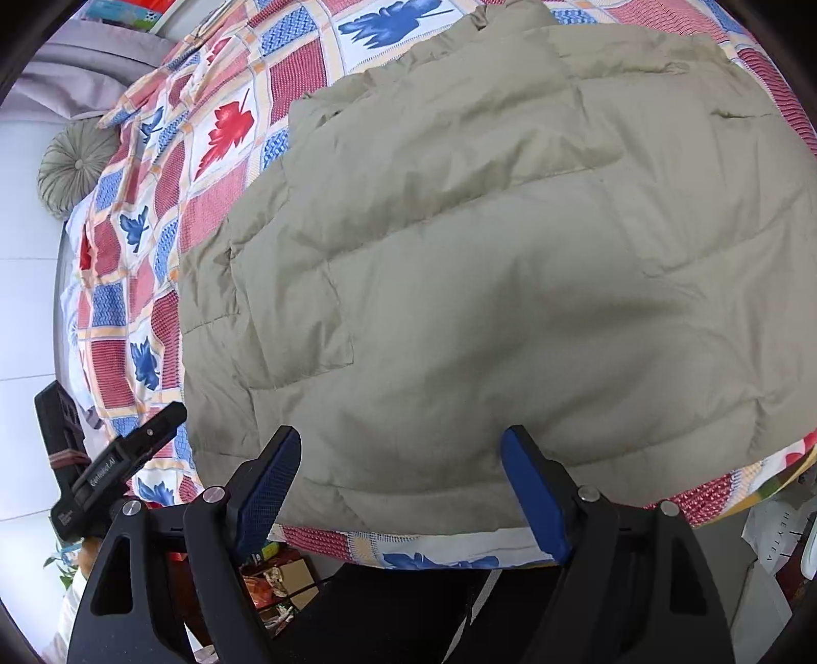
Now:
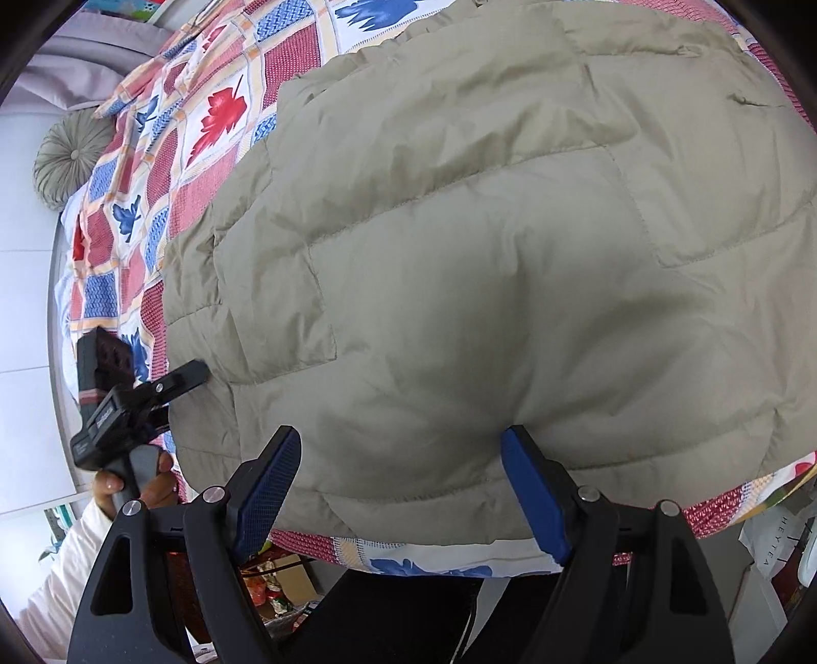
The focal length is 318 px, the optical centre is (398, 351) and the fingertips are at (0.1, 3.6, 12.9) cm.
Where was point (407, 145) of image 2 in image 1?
[416, 172]
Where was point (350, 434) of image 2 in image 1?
[363, 433]
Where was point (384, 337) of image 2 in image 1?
[396, 343]
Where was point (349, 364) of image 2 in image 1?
[365, 368]
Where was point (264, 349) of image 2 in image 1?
[286, 356]
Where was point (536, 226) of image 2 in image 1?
[532, 244]
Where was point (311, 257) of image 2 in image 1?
[331, 271]
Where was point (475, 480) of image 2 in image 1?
[477, 477]
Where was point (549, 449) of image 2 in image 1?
[548, 449]
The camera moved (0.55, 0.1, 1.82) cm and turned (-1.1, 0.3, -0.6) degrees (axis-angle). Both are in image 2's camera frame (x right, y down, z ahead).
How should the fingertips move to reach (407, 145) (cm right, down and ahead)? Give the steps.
Same point in image 1: (416, 172)
Lens distortion: too large to triangulate
Estimated depth: about 11.0 cm
Right of the camera: about 0.3 cm
Down from the camera: about -8.4 cm
From the fingertips = (right, down, depth) - fingertips = (0.3, -8.4, 11.0) - (0.1, 3.6, 12.9) = (0.2, -12.0, -1.9) cm
Between the fingers? no
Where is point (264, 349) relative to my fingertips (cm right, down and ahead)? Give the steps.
Same point in image 1: (286, 356)
Lens distortion: too large to triangulate
Estimated depth: about 17.2 cm
Right of the camera: about -7.7 cm
Down from the camera: about -0.1 cm
From the fingertips = (right, down, depth) - fingertips = (-7.7, -0.1, 17.2) - (0.1, 3.6, 12.9) = (-7.8, -3.7, 4.3) cm
Between the fingers? no
